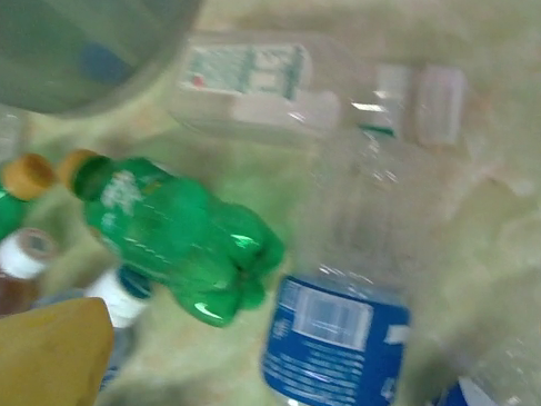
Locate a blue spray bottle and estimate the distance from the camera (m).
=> Not in view
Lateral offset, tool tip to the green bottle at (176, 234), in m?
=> Left 0.074 m
